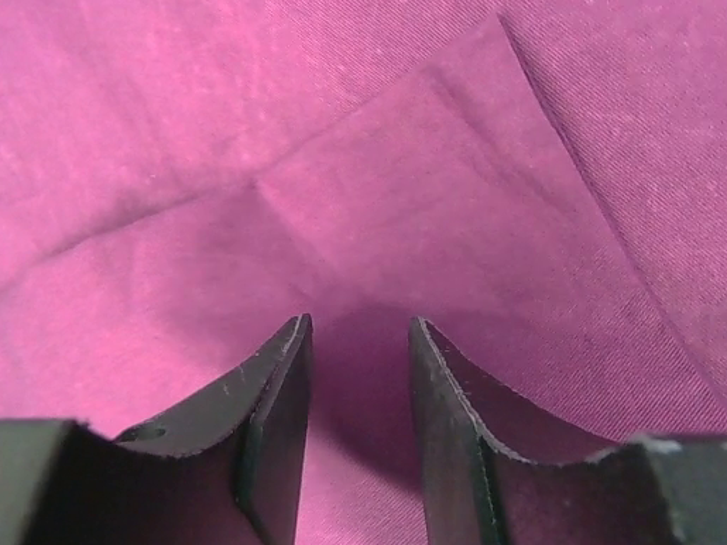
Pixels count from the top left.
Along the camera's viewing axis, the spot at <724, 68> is 121 millimeters out.
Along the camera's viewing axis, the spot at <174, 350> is 161 millimeters out.
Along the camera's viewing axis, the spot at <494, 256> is 150 millimeters out.
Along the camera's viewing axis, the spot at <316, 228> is 165 millimeters out.
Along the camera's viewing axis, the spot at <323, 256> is 165 millimeters out.
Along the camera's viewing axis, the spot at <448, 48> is 142 millimeters out.
